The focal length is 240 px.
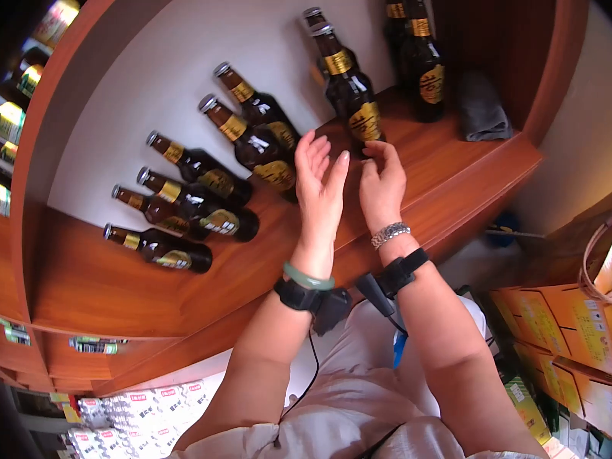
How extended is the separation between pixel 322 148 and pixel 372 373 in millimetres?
446

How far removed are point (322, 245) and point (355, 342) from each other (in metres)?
0.322

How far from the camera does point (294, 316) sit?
30.3 centimetres

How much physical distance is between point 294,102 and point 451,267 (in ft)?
3.266

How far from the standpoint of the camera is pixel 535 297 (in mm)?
292

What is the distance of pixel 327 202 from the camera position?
28.8 cm

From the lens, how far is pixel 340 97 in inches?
11.50

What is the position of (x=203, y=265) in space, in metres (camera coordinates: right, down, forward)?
(-0.234, 0.078, 0.497)

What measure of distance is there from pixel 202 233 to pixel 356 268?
1.283ft

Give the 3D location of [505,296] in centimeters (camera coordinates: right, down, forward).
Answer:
(56.1, 18.6, 46.7)

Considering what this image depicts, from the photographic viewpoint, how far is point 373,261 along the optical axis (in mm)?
378

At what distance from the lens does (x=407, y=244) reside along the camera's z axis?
0.936 feet

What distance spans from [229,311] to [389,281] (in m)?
0.340

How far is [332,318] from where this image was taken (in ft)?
0.998

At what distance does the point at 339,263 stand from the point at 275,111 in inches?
11.09

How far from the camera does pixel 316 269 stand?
30.7 centimetres

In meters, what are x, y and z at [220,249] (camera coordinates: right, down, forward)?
(-0.197, 0.045, 0.515)

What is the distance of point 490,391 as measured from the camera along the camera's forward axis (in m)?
0.146
